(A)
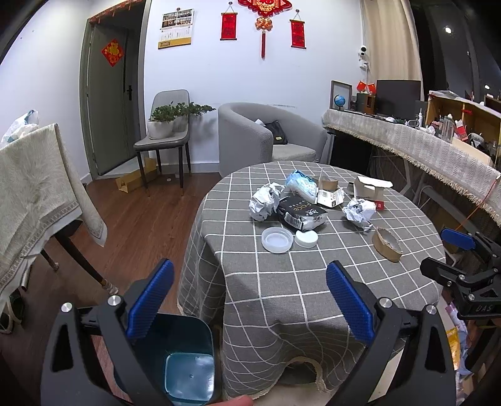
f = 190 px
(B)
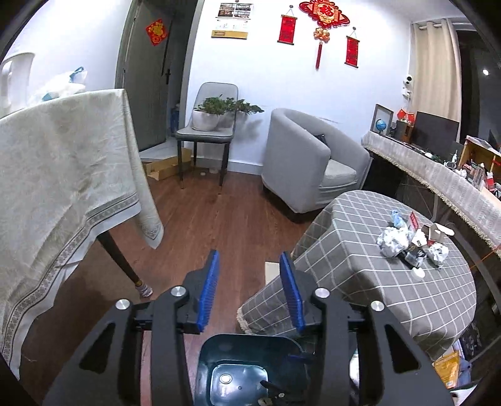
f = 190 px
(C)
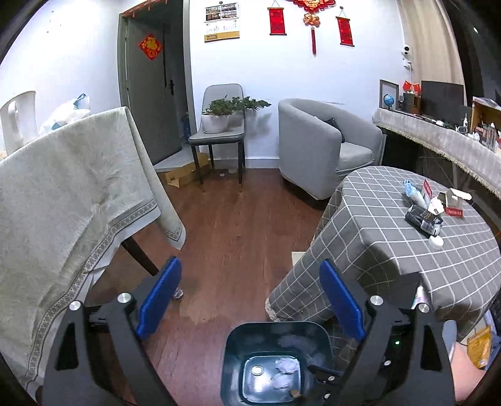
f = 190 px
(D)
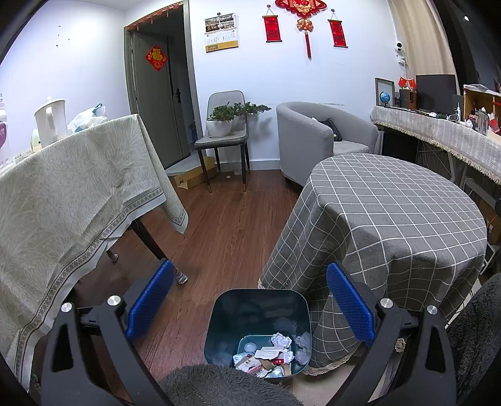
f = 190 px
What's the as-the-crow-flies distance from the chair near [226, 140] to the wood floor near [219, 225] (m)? around 0.64 meters
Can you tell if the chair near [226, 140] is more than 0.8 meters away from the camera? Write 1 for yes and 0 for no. 1
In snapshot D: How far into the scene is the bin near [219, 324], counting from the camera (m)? around 0.42 meters
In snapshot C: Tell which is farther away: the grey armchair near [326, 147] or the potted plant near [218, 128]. the potted plant
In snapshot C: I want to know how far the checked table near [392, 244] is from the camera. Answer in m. around 0.22 meters
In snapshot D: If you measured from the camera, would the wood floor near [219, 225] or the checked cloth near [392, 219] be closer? the checked cloth
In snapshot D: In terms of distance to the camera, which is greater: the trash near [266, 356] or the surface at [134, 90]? the surface at [134, 90]
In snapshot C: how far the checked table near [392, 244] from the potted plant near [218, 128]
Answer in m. around 1.37 meters
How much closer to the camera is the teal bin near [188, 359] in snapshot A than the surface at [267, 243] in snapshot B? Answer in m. 0.58 meters
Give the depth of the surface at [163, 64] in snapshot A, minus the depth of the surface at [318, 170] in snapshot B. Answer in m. 0.27 meters
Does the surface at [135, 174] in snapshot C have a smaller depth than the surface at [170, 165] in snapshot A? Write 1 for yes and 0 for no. 1
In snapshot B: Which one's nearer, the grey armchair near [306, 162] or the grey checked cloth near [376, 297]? the grey checked cloth
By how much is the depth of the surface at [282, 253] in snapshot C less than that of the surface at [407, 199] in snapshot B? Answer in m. 0.48 meters
